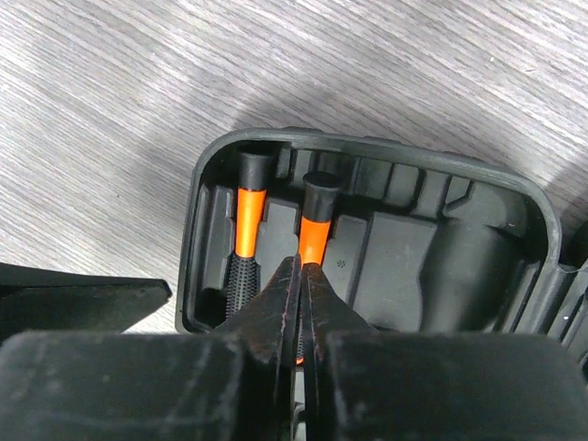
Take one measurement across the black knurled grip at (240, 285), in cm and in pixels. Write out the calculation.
Actual size: about 1.5 cm
Edges: (226, 286), (257, 284)
Size in pixels = sqrt((257 - 226)^2 + (286 - 284)^2) = 31 px
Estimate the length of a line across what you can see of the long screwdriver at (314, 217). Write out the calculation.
Actual size: about 1.2 cm
Edges: (301, 217), (331, 219)
Size in pixels = sqrt((331 - 301)^2 + (219 - 217)^2) = 30 px
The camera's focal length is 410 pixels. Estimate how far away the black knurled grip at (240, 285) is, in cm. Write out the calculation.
Depth = focal length * actual size / size in pixels = 410 * 1.5 / 31 = 19.8 cm
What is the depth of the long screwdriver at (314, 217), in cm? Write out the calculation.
Depth = focal length * actual size / size in pixels = 410 * 1.2 / 30 = 16.4 cm
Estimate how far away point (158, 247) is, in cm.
22.1
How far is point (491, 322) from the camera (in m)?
0.165
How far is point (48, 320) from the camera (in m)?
0.157
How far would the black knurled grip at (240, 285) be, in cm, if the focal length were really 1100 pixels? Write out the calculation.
Depth = focal length * actual size / size in pixels = 1100 * 1.5 / 31 = 53.2 cm
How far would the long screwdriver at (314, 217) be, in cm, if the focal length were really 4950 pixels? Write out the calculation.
Depth = focal length * actual size / size in pixels = 4950 * 1.2 / 30 = 198.0 cm
